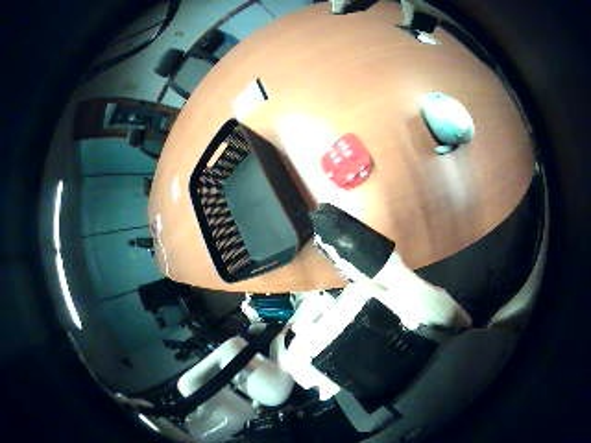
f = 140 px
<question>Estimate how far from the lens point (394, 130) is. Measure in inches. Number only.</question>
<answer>9.3</answer>
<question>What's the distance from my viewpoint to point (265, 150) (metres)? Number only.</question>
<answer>0.299</answer>
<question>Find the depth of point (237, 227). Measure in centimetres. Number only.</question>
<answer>48.0</answer>
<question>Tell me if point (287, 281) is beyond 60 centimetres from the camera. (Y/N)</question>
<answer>N</answer>
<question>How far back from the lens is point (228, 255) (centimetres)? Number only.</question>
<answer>41.8</answer>
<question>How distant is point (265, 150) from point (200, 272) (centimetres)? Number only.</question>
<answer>81.8</answer>
